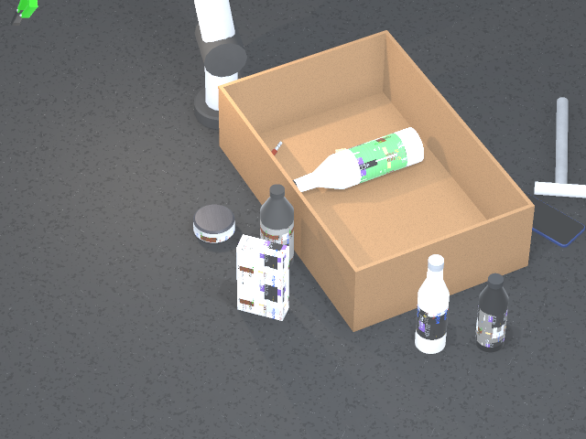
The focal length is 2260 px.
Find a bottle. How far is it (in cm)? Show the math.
Location: (432, 309)
Edge pixels: (418, 303), (448, 305)
Size in the image = √((448 - 418)² + (305 - 303)²) = 30 px
True size ≈ 5.7 cm
Distance from the camera = focal length × true size / size in the image = 2260 × 5.7 / 30 = 429.4 cm
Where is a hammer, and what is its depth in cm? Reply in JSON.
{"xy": [560, 160], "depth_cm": 473.3}
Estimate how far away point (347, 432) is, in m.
4.24
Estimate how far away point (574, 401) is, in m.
4.30
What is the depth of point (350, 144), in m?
4.80
